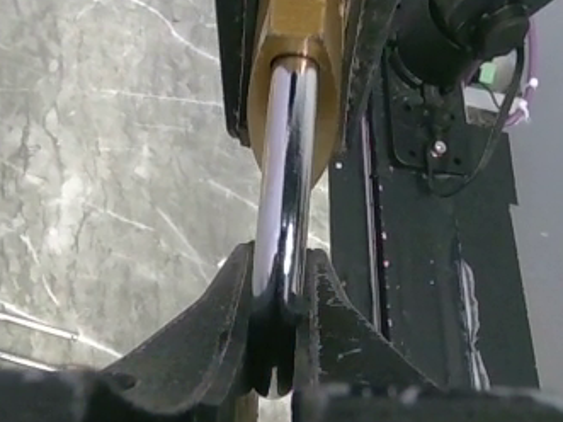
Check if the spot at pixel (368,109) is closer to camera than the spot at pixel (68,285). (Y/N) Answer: N
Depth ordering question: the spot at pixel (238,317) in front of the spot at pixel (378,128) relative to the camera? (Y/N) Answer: Y
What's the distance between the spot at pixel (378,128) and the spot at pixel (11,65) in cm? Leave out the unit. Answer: 25.9
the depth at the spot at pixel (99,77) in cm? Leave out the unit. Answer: 44.4
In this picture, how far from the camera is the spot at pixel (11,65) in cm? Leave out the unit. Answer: 42.7
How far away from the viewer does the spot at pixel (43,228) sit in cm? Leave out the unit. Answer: 39.6
